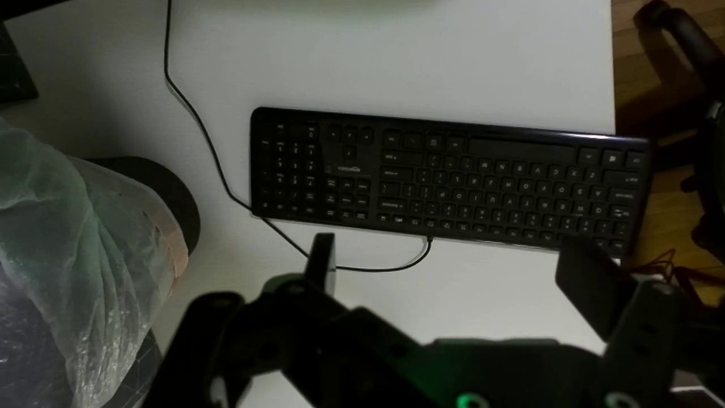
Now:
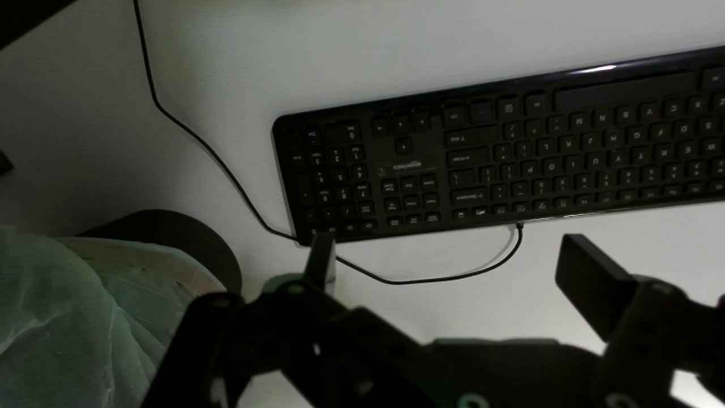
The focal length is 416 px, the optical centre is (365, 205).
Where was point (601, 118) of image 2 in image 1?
[501, 166]
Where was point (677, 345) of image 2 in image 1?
on the gripper
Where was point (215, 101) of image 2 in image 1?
[212, 82]
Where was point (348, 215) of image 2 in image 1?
[295, 198]
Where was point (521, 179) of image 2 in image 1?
[434, 201]
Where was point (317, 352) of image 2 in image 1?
on the gripper
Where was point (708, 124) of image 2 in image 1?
[579, 191]
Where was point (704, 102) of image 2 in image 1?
[579, 173]
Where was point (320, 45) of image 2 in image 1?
[302, 59]
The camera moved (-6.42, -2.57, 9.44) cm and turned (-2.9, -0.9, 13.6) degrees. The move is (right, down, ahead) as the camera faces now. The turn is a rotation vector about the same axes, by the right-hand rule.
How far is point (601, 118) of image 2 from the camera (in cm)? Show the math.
Match in image 1: (501, 166)
Lens distortion: small
Corrected for the turn = (501, 166) rotated by (2.9, 0.9, -13.6) degrees = (494, 112)
Shift in x = 494 − 601 = -107 px
Pixels from centre = 494 − 365 = 129 px
Depth = (focal length × move right − pixels from centre × move ahead) / shift = (416 × (-6.42) − 129 × 9.44) / (-107) = (-2670.72 − 1217.76) / (-107) = -3888.48 / (-107) = 36.3 cm
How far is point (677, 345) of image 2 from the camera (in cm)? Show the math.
Match in image 1: it moves with the camera, so can't triangulate
Depth ≈ 8.7 cm
